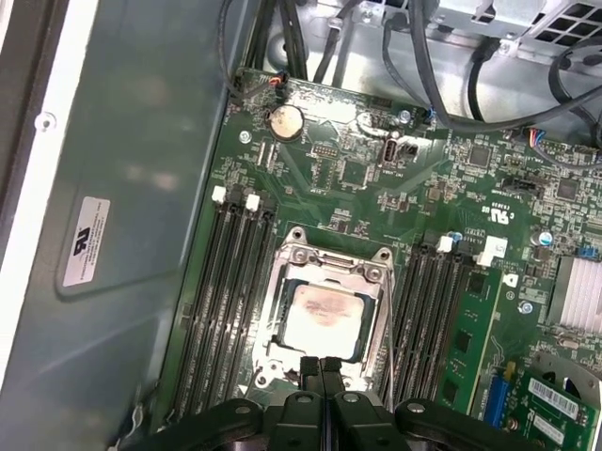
Judging from the image, how far is the cpu at (323, 316) from the cover at (330, 258)? 0.035 metres
Tell me the distance from the viewpoint to the cover at (330, 258). 0.227 metres
How far is the spot at pixel (500, 313) away from the spot at pixel (403, 372)? 0.071 metres
Using depth, how far is the spot at pixel (491, 139) from the spot at pixel (118, 246)? 0.220 metres
If I'm looking through this camera, how far away is the spot at pixel (390, 143)? 0.221 metres
How much farther than the spot at pixel (25, 83) is the spot at pixel (491, 139) from the camera? 0.147 metres
